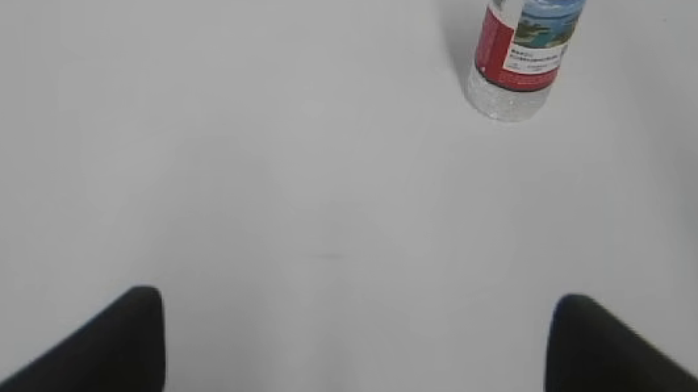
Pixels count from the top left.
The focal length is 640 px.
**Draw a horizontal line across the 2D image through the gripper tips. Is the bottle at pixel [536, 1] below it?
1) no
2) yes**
1

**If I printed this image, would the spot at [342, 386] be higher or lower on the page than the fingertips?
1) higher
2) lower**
2

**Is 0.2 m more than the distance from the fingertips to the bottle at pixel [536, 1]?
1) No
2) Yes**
1

